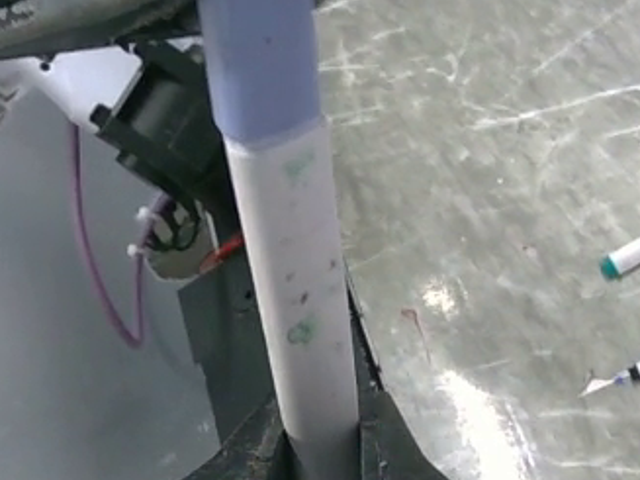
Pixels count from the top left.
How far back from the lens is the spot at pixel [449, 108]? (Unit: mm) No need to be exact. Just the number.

539

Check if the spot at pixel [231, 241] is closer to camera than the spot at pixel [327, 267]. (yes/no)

No.

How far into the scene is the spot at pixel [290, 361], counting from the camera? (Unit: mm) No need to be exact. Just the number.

119

